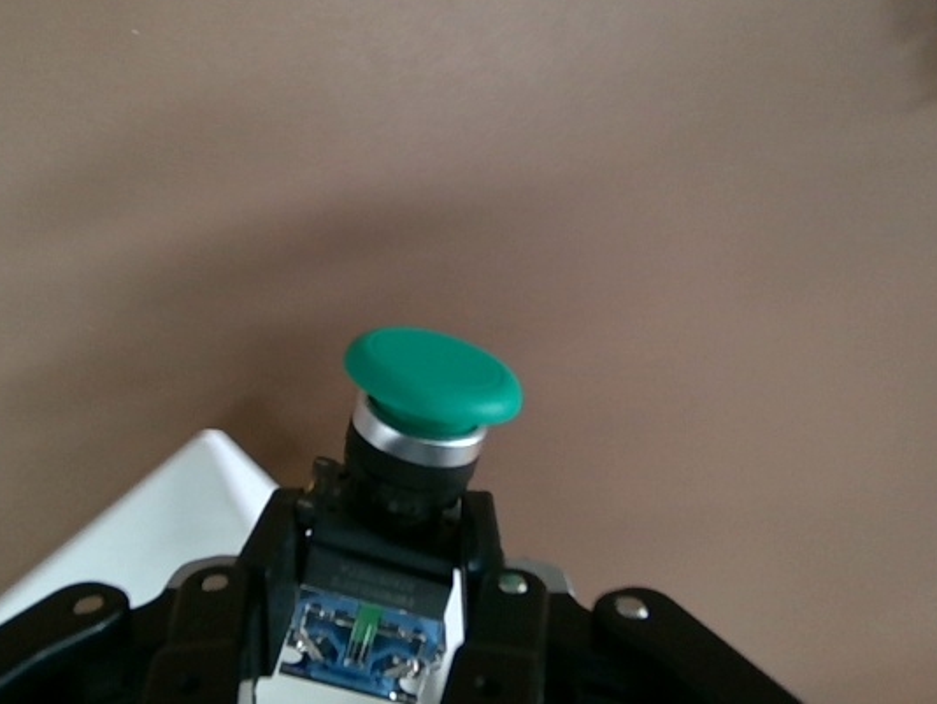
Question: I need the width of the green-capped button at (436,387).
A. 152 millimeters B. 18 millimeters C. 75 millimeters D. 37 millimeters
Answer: D

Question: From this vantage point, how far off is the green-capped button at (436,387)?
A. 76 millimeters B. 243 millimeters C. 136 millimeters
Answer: C

